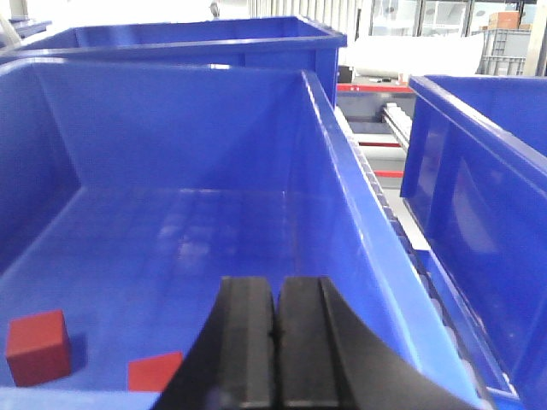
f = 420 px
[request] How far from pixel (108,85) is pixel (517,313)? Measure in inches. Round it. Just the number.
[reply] 19
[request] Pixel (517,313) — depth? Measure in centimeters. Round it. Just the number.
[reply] 32
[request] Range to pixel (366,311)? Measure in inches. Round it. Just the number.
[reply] 7
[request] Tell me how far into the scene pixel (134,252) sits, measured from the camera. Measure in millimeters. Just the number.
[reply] 449
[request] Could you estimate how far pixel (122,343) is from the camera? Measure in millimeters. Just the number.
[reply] 339
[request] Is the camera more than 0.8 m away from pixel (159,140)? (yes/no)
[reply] no
